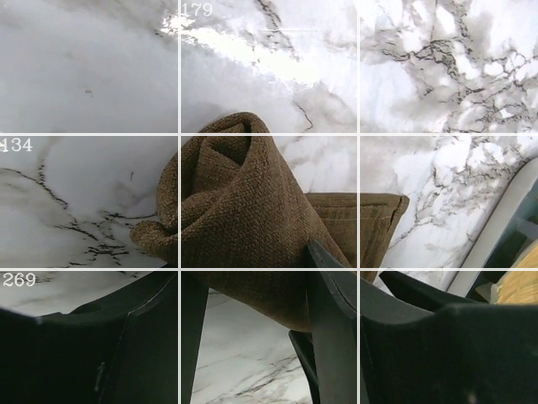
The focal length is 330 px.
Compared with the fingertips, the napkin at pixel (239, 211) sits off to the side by 0.5 cm left.
